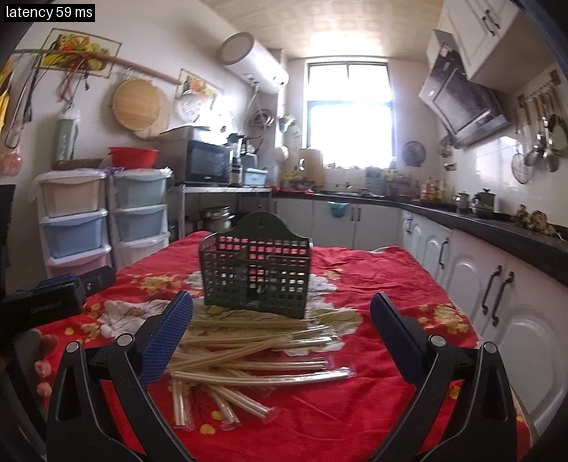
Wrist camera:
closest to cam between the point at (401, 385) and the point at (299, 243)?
point at (401, 385)
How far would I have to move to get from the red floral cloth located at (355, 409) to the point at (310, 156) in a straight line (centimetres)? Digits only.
256.9
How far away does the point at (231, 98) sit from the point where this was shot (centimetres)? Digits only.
186.5
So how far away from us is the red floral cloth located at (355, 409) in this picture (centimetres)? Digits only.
15.5
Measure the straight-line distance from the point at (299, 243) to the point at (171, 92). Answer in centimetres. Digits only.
157.8
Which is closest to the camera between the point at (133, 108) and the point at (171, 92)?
point at (133, 108)
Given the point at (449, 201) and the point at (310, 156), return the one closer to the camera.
point at (449, 201)
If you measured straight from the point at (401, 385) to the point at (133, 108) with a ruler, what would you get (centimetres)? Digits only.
158.0
